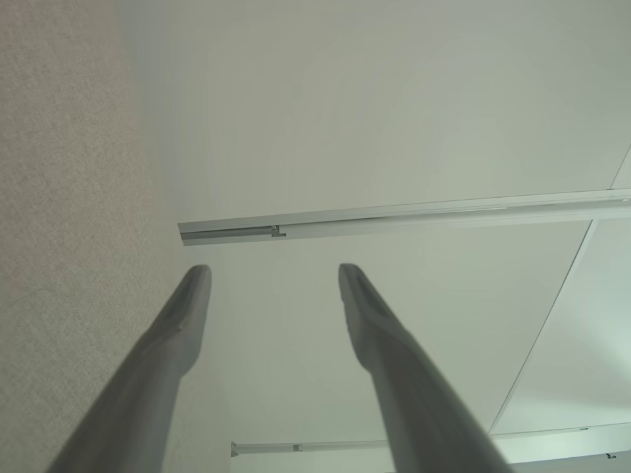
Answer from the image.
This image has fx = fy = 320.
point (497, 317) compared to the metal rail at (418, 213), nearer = metal rail at (418, 213)
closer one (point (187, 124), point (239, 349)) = point (187, 124)
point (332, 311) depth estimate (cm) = 90.8
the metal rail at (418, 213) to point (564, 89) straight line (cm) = 34.7
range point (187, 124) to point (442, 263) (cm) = 68.1
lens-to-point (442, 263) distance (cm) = 85.1
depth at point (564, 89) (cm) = 65.2
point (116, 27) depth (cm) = 28.2
